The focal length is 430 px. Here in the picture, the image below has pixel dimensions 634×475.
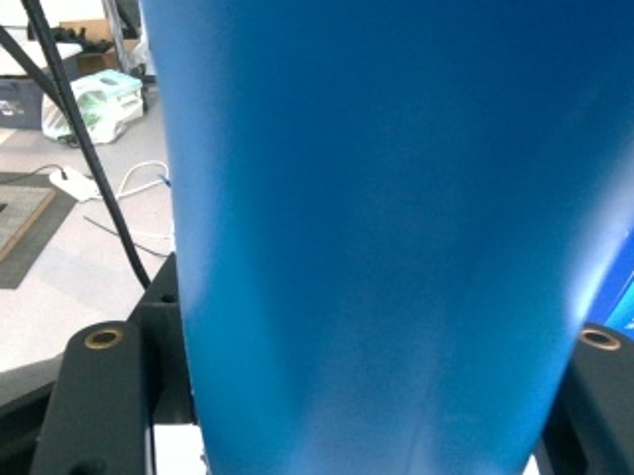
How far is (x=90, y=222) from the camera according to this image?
146.1cm

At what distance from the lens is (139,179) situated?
1694 millimetres

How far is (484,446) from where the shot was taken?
62 millimetres

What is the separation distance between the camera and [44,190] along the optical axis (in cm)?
157.0

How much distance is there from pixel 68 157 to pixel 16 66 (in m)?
0.657

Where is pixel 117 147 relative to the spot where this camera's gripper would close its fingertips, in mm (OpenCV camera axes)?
(-904, -416, 1769)

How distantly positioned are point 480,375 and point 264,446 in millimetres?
32

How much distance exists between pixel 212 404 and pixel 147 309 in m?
0.026

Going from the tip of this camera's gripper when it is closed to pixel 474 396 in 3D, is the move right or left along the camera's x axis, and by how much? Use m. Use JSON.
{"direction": "right", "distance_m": 0.021}

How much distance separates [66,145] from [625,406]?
2209 millimetres

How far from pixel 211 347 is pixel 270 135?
0.108ft

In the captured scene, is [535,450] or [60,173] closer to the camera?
[535,450]

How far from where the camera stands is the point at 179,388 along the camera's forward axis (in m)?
0.082

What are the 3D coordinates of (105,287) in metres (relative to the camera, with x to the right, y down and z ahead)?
(-0.630, 0.151, 1.233)

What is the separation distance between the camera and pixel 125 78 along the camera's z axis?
206.9 cm

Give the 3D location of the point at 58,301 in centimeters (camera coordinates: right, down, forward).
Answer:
(-74.5, 18.6, 117.8)

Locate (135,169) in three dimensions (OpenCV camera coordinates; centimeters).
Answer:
(-75.6, -28.5, 173.4)

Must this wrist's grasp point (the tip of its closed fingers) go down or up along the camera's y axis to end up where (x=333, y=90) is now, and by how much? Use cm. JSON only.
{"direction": "up", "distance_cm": 1.9}

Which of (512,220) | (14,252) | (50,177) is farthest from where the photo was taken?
(50,177)

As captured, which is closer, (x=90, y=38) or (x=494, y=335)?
(x=494, y=335)

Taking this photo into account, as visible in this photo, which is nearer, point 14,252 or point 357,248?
point 357,248

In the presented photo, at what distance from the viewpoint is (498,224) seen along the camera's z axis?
4.4 cm

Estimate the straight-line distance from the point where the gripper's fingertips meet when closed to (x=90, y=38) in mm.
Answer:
2989

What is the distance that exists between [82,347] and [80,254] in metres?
1.461

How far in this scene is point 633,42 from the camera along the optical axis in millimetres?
37

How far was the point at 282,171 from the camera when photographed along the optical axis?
0.042 meters

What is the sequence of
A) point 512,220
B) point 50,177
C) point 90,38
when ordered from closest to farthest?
point 512,220
point 50,177
point 90,38
